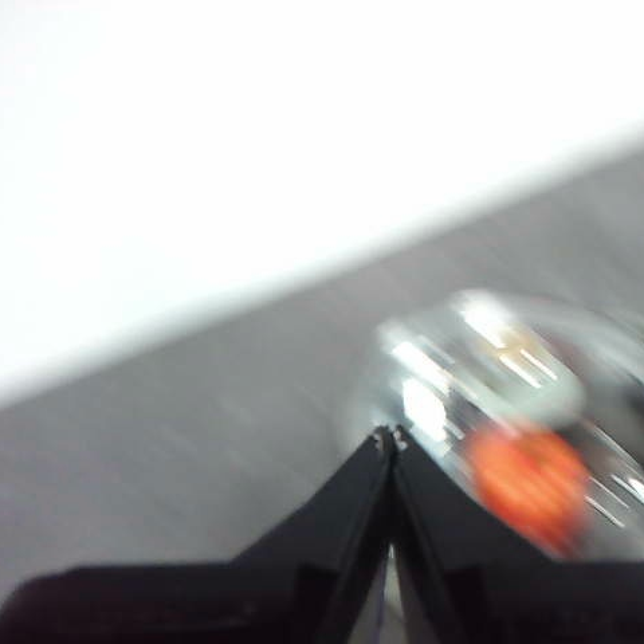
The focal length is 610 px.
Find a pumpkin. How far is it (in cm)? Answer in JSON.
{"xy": [529, 480], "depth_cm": 42.4}
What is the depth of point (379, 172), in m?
0.866
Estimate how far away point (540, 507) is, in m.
0.418
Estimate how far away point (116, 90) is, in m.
0.662
